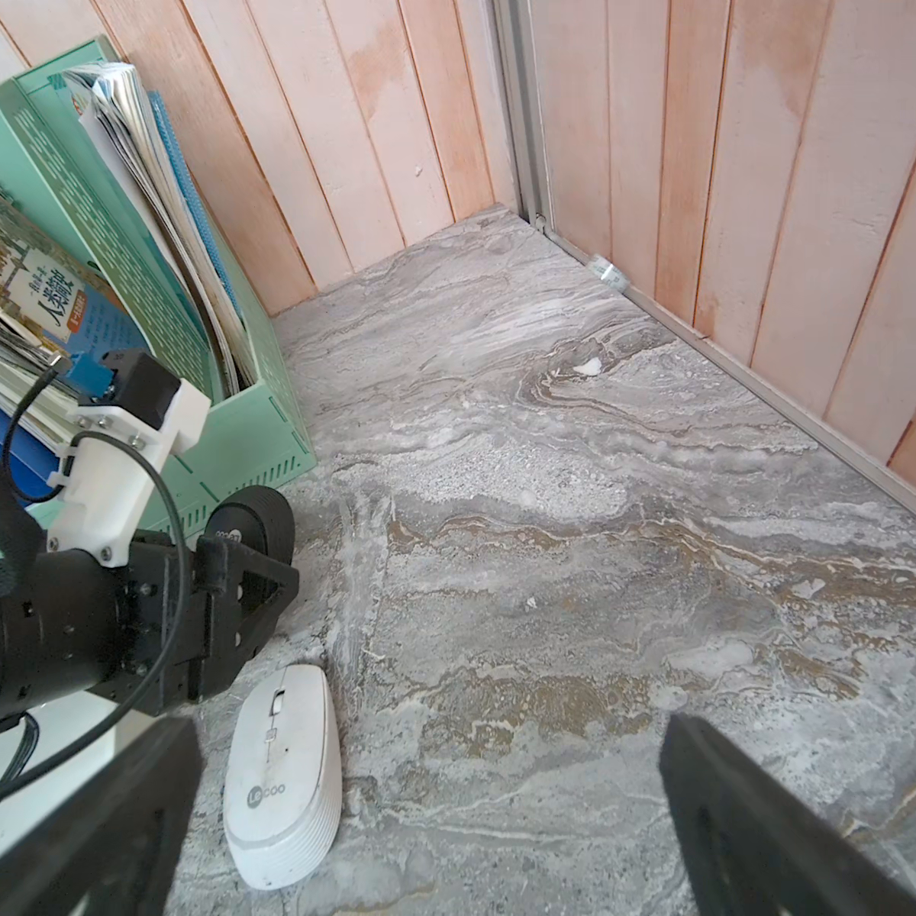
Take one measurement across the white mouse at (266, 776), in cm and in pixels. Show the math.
True span ≈ 6.0 cm
Opposite edges: (226, 776), (340, 776)
Apparent span = 340 - 226 = 114 px
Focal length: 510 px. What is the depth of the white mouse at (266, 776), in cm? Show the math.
Depth = focal length × true span / apparent span = 510 × 6.0 / 114 = 26.8 cm
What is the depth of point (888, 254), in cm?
29.3
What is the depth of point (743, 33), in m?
0.318
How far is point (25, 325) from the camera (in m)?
0.359
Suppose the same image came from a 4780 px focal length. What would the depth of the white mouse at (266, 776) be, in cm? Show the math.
Depth = focal length × true span / apparent span = 4780 × 6.0 / 114 = 251.6 cm
